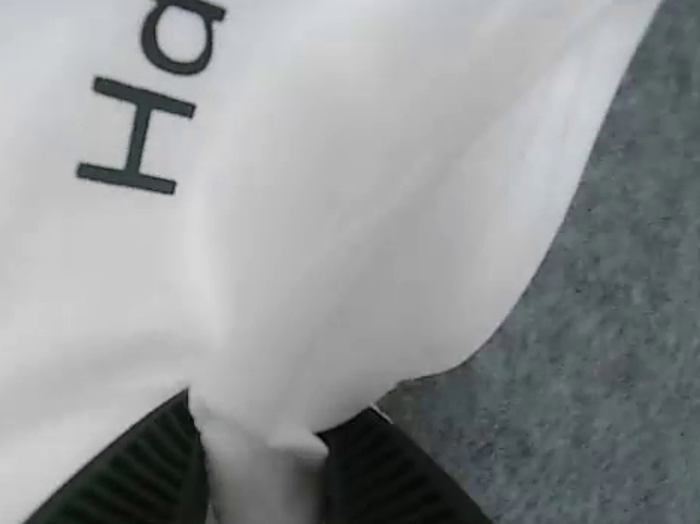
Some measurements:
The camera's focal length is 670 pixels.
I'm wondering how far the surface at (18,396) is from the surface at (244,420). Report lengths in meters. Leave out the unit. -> 0.042
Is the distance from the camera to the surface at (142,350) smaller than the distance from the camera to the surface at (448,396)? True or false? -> true
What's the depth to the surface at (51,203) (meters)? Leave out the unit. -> 0.123
